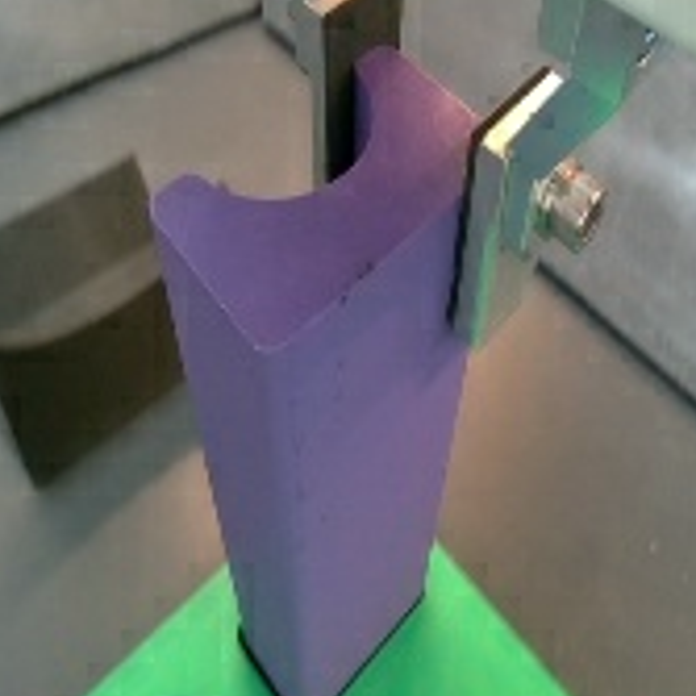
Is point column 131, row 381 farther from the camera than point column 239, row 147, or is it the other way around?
point column 239, row 147

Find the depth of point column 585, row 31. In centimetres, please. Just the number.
9

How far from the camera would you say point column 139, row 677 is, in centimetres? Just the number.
22

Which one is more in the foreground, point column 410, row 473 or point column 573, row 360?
point column 410, row 473

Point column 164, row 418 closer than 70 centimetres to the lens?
yes

